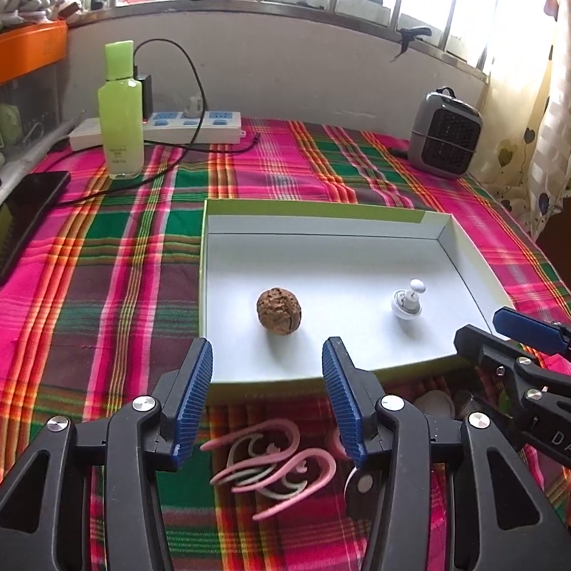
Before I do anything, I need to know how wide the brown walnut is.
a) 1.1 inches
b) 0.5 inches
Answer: a)
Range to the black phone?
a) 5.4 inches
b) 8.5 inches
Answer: b)
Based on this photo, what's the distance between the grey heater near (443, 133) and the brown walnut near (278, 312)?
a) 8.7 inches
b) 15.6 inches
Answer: b)
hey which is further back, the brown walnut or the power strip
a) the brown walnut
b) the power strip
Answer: b)
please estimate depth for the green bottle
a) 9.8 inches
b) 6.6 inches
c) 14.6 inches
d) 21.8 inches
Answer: a)
